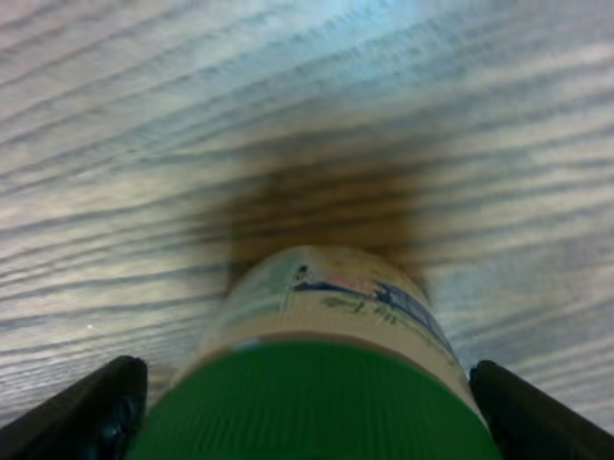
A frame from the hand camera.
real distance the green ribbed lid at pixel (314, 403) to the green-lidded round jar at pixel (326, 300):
2.8 cm
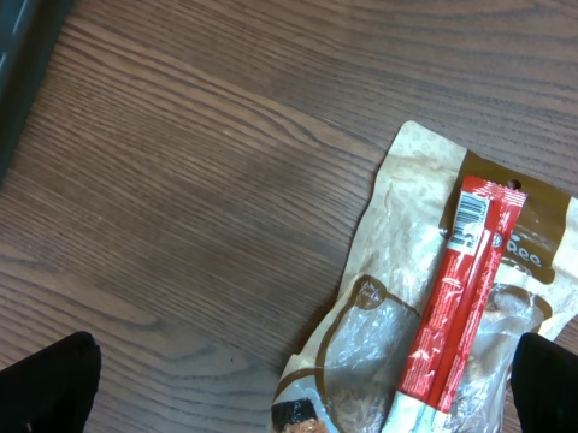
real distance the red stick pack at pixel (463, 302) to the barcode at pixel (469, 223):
4.3 cm
